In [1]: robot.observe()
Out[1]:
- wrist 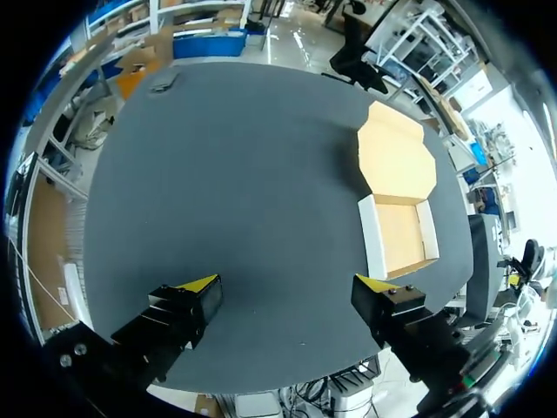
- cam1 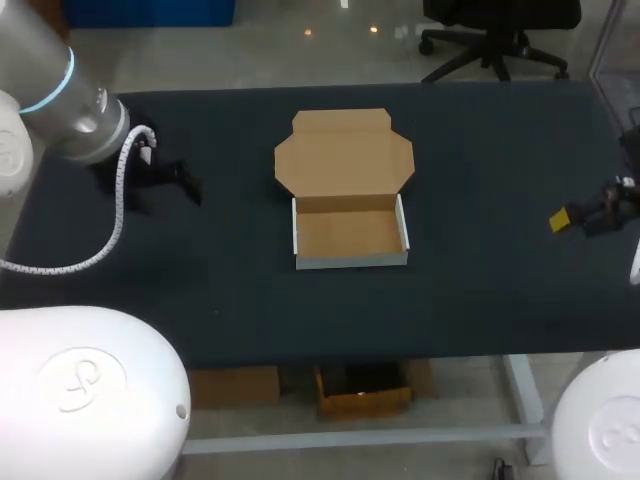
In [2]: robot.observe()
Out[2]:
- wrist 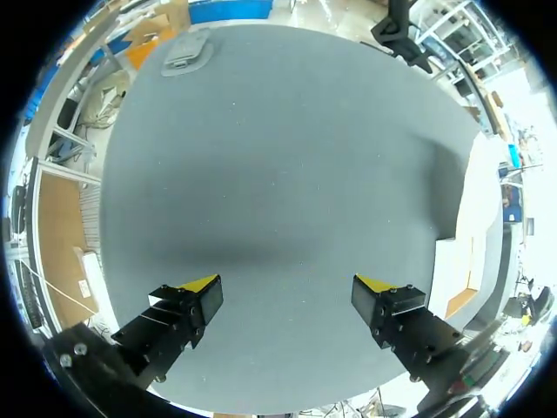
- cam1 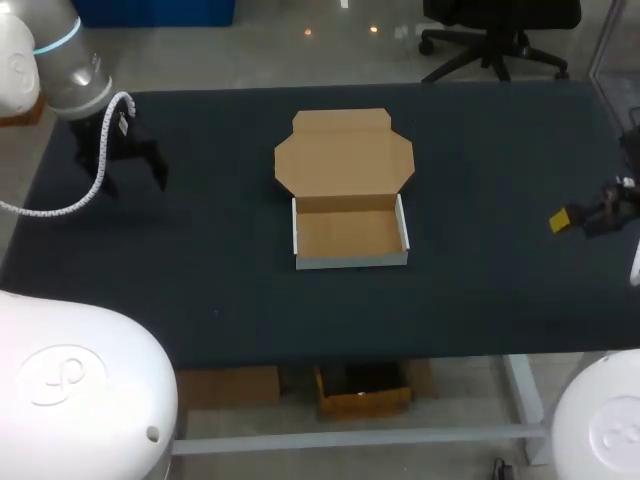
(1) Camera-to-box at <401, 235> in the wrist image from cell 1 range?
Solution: 13.1 inches.
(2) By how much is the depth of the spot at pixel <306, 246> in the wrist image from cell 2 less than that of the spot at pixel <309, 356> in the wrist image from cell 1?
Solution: 1.2 inches.
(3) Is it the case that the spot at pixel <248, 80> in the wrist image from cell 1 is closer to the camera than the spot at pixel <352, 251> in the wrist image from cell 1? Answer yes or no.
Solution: No.
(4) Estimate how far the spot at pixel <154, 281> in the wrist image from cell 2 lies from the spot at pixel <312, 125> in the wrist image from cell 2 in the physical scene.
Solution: 10.4 inches.
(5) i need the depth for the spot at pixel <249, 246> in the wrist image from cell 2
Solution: 7.2 inches.
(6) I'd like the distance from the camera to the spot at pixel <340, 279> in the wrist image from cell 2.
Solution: 7.8 inches.
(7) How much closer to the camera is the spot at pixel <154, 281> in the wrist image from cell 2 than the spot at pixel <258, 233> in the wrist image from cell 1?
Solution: 3.7 inches.
